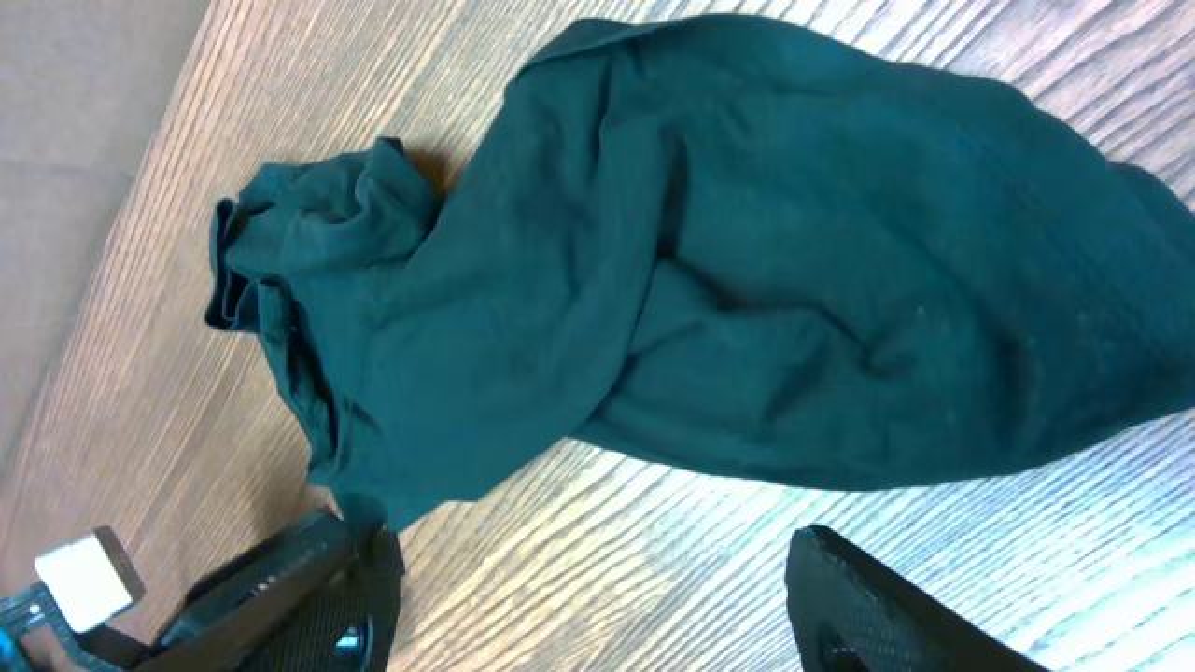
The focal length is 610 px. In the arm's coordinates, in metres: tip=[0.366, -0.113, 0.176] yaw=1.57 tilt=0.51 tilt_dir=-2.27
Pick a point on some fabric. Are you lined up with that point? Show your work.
Fabric: at (781, 267)
Where the gripper would land: (758, 372)
Offset right in the image: about 0.007 m
Offset up in the image: about 0.045 m
Image right, in the arm's axes = (cos(yaw), sin(yaw)) = (cos(1.57), sin(1.57)) = (0.001, 1.000)
Image up, in the arm's axes = (-sin(yaw), cos(yaw)) = (-1.000, 0.001)
Move = offset right * image right + offset up * image up = 0.007 * (0.001, 1.000) + 0.045 * (-1.000, 0.001) = (-0.045, 0.007) m
Goal = tip + move = (0.366, -0.113) + (-0.045, 0.007) = (0.321, -0.106) m
Length of the move = sqrt((-0.045)^2 + 0.007^2) = 0.046 m
Lined up (within 0.02 m)? 0.046 >= 0.02, so no
